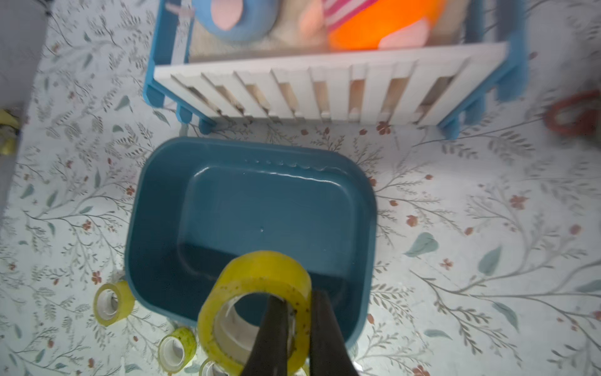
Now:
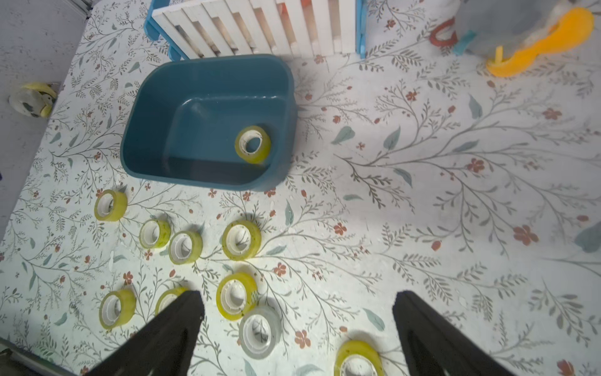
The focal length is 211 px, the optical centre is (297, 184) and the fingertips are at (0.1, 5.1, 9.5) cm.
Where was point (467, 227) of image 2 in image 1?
out of view
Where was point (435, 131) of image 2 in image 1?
[550, 258]
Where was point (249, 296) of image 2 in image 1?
out of view
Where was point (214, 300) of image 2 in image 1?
out of view
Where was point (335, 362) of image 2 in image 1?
out of view
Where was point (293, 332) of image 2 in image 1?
out of view
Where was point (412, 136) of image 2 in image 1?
[518, 260]
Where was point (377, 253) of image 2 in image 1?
out of view
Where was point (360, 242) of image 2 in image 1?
out of view
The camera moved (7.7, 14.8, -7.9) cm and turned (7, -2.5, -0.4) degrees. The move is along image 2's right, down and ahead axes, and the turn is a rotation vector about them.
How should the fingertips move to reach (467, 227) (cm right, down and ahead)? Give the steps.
Same point in image 1: out of view, so can't triangulate
Estimated depth ≈ 22.3 cm
Right of the camera ≈ 18.1 cm
Down from the camera ≈ 4.2 cm
Offset = (right, down, depth) - fingertips = (18.1, 4.2, 22.3) - (0.1, 5.1, 9.5) = (18.0, -0.9, 12.8) cm
Between the fingers? no
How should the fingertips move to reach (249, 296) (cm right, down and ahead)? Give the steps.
Same point in image 1: out of view, so can't triangulate
Estimated depth ≈ 25.0 cm
Right of the camera ≈ -5.7 cm
Down from the camera ≈ 12.4 cm
Offset = (right, down, depth) - fingertips = (-5.7, 12.4, 25.0) - (0.1, 5.1, 9.5) = (-5.8, 7.3, 15.5) cm
Between the fingers? no
